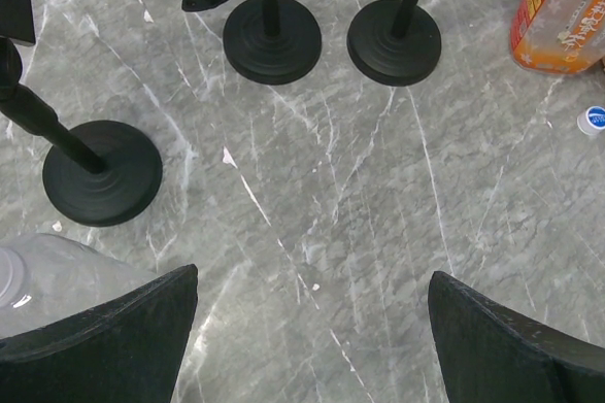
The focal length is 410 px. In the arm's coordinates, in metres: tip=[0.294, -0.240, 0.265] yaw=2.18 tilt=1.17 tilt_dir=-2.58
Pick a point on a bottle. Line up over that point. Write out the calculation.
Bottle: pixel (569, 23)
Going straight down, the gripper lands at: (295, 321)
Error right in the image ≈ 0.266 m
Error up in the image ≈ 0.294 m
Image right, in the arm's axes = (cos(yaw), sin(yaw)) = (cos(2.18), sin(2.18)) = (-0.572, 0.820)
Image up, in the arm's axes = (-sin(yaw), cos(yaw)) = (-0.820, -0.572)
Move = error right × image right + error up × image up = 0.266 × (-0.572, 0.820) + 0.294 × (-0.820, -0.572) = (-0.393, 0.050) m
Goal = tip + move = (0.294, -0.240) + (-0.393, 0.050) = (-0.099, -0.190) m
Distance to move = √((-0.393)² + 0.050²) = 0.396 m
Lined up before the move (within 0.02 m)? 0.396 ≥ 0.02, so no
